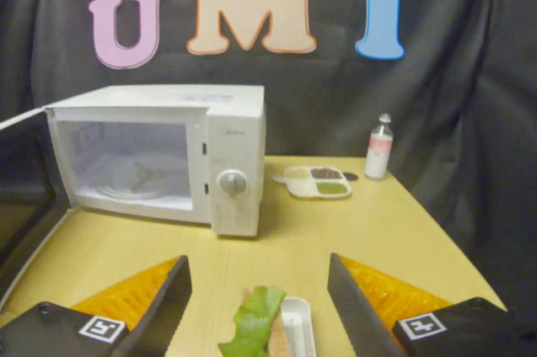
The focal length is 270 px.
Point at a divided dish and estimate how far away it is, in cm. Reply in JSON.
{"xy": [319, 182], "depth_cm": 67.7}
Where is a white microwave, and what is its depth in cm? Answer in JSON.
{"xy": [190, 155], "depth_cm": 43.1}
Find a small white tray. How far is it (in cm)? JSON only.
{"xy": [302, 343], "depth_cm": 24.3}
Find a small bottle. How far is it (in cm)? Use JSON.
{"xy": [380, 146], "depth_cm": 65.8}
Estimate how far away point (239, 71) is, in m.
0.739
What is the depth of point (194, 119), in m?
0.402
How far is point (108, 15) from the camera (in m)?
0.648
